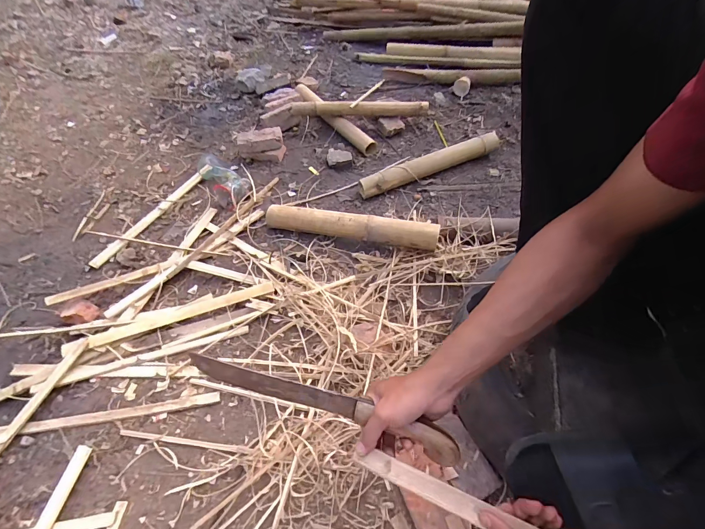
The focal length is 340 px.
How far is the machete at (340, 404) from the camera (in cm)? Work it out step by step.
Edges: (192, 353), (459, 454)
Actual size: about 38.8 cm
Size in the image = sqrt((459 - 192)^2 + (454 - 353)^2) = 285 px
Distance = focal length * actual size / size in the image = 340 * 38.8 / 285 = 46.3 cm
